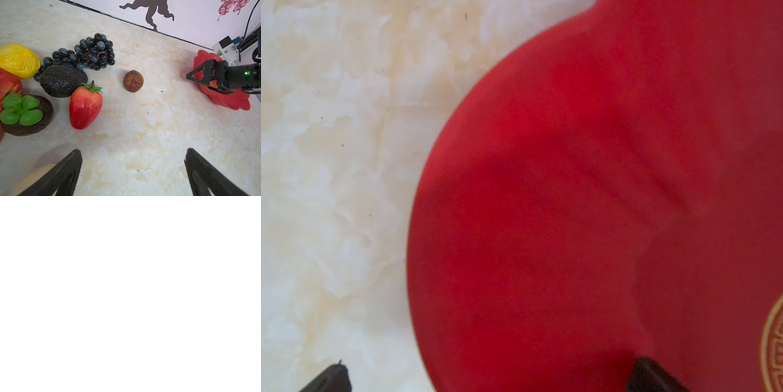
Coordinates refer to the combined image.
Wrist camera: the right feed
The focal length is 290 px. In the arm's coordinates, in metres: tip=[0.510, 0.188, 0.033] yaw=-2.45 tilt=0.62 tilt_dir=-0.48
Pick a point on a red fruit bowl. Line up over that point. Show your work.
Red fruit bowl: at (580, 187)
Spot straight below the gripper: (502, 362)
Offset right in the image ≈ 0.030 m
Offset up in the image ≈ 0.060 m
Image right, in the arm's axes = (cos(yaw), sin(yaw)) = (cos(-2.45), sin(-2.45)) = (-0.770, -0.638)
Image up, in the arm's axes = (-sin(yaw), cos(yaw)) = (0.638, -0.770)
Move = offset right * image right + offset up * image up = 0.030 * (-0.770, -0.638) + 0.060 * (0.638, -0.770) = (0.015, -0.065) m
Target = tip + move = (0.510, 0.188) + (0.015, -0.065) = (0.525, 0.123) m
Distance to move = sqrt(0.015^2 + (-0.065)^2) = 0.067 m
Lined up before the move (within 0.02 m)? 0.067 >= 0.02, so no
